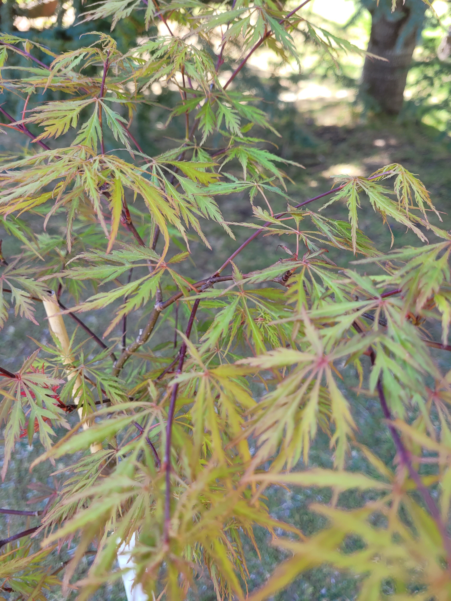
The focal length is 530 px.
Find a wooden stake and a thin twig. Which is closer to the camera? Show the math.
Wooden stake: pixel (68, 355), depth ≈ 72.8 cm
Thin twig: pixel (171, 419), depth ≈ 42.9 cm
Compare the depths: 42.9 < 72.8
Closer to the camera: thin twig
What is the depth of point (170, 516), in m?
0.381
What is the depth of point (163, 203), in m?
0.508
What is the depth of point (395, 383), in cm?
40.9
